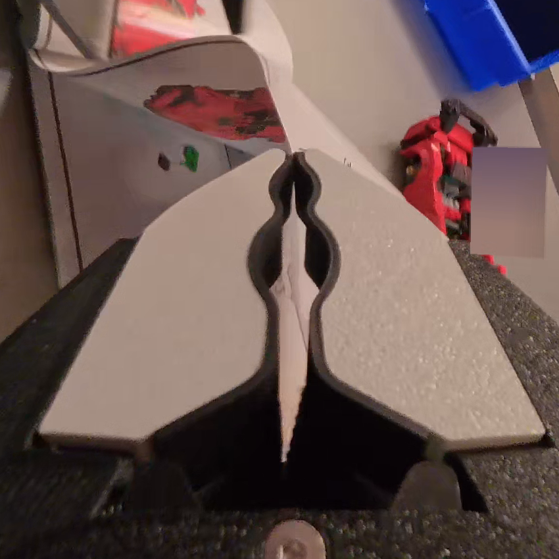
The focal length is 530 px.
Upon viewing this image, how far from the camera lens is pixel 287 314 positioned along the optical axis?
201 mm

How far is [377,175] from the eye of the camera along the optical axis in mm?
264

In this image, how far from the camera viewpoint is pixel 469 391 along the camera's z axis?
0.237 feet

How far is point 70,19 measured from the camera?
0.124 meters

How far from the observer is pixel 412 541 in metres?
0.056

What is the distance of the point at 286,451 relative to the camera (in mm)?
227

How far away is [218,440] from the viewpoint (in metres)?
0.075

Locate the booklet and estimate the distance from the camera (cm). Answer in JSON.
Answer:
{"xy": [137, 125], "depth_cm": 22.0}
